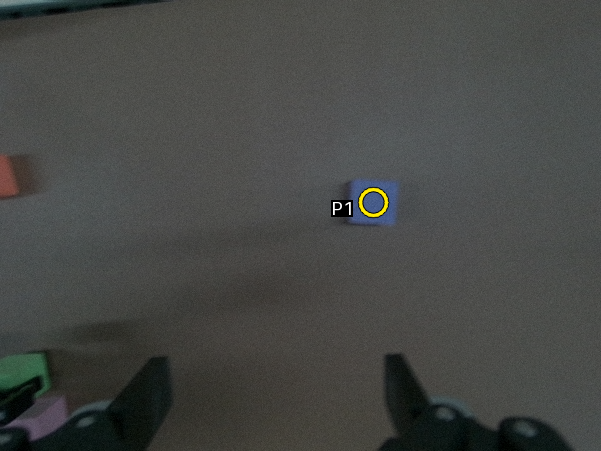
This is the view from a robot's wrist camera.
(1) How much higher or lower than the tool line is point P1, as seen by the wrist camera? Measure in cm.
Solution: Point P1 is 5.4cm up.
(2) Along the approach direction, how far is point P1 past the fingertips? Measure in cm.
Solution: Estimated 33.6cm.
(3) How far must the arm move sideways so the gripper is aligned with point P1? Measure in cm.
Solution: From here, 10.9cm to the right.
